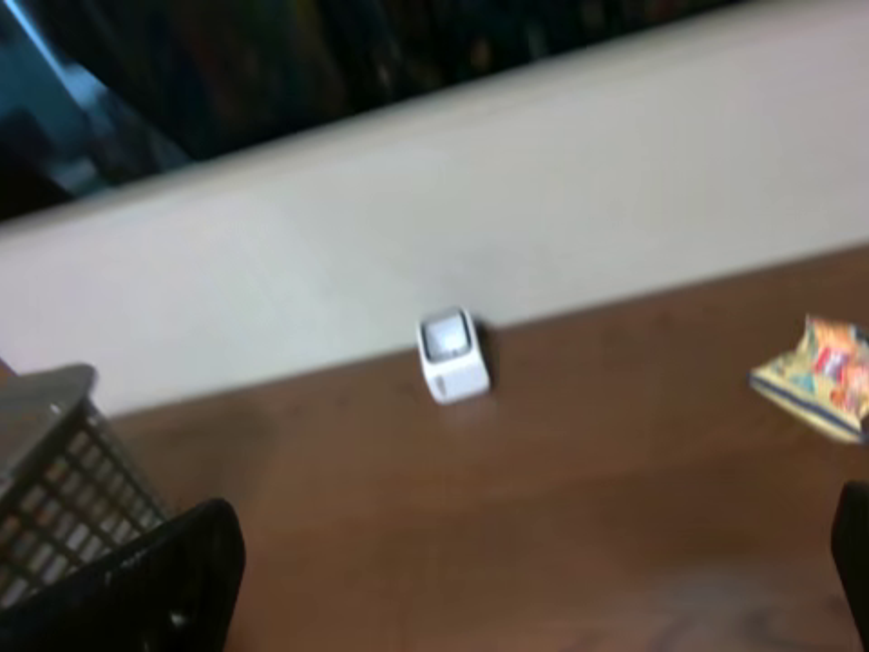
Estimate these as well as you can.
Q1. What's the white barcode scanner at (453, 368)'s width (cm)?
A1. roughly 8.7 cm

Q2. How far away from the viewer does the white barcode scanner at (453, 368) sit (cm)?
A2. About 86.0 cm from the camera.

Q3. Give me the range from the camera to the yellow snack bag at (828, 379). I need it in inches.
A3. Roughly 26.7 in from the viewpoint.

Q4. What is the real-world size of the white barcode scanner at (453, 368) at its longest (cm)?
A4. It's about 13.9 cm long.

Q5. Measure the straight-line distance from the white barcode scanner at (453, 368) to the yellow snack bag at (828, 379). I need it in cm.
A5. Around 49.0 cm, point to point.

